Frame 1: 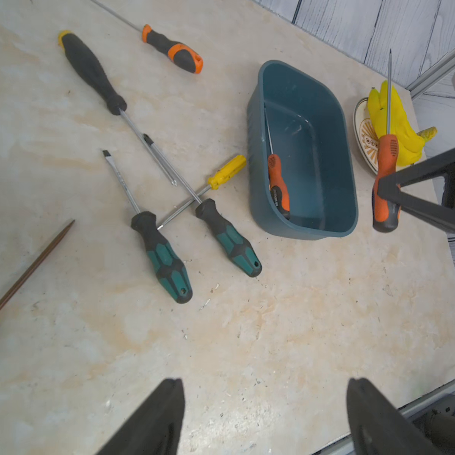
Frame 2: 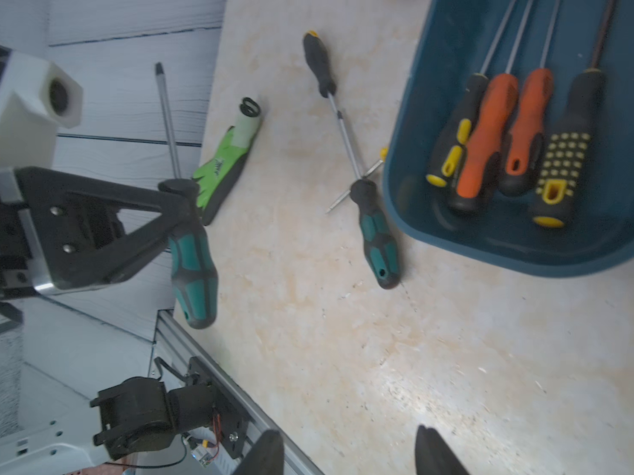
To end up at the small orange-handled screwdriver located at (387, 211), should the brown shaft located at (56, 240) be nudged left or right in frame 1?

Right.

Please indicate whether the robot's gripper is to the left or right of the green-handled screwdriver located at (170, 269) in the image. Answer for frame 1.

Right.

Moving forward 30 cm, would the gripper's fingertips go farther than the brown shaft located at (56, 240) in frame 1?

Yes.

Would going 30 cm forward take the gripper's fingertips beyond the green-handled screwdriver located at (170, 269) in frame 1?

Yes.

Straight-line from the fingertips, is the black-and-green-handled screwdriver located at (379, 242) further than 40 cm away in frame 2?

No.

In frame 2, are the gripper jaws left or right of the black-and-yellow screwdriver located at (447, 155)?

Left.

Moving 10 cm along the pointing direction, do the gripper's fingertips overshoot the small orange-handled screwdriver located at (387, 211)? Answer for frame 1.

No.

